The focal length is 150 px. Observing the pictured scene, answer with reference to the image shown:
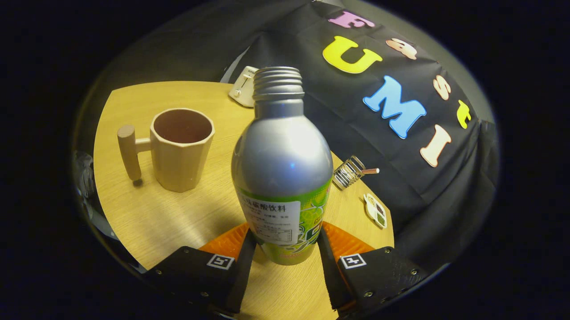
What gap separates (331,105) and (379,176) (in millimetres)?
496

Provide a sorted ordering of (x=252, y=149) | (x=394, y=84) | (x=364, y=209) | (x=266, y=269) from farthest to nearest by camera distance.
1. (x=394, y=84)
2. (x=364, y=209)
3. (x=266, y=269)
4. (x=252, y=149)

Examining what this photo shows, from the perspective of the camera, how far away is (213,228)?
0.17 metres

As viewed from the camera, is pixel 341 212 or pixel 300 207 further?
pixel 341 212

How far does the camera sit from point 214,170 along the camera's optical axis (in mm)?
249

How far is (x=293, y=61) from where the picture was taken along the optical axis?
646mm

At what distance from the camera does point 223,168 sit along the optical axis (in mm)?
264

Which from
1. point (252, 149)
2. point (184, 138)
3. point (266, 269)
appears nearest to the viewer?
point (252, 149)

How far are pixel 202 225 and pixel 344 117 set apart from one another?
29.34 inches

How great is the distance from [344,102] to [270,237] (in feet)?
2.48

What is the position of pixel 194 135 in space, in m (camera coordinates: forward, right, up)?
(0.193, -0.150, 0.056)

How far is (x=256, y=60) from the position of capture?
72.5 cm

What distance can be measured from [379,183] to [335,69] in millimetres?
752

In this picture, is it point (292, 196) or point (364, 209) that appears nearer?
point (292, 196)

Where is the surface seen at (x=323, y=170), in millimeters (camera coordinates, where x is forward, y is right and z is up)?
(76, 19, -3)

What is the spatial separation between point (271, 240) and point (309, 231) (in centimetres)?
2.9

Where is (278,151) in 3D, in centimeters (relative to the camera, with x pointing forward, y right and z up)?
(6.8, -0.5, 0.8)

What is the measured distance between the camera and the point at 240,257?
0.251ft

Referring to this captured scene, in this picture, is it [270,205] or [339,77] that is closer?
[270,205]

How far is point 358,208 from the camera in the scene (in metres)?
0.40

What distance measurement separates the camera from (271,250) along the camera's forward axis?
0.11 metres

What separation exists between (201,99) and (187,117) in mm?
336

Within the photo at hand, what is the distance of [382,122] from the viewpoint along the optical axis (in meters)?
0.59
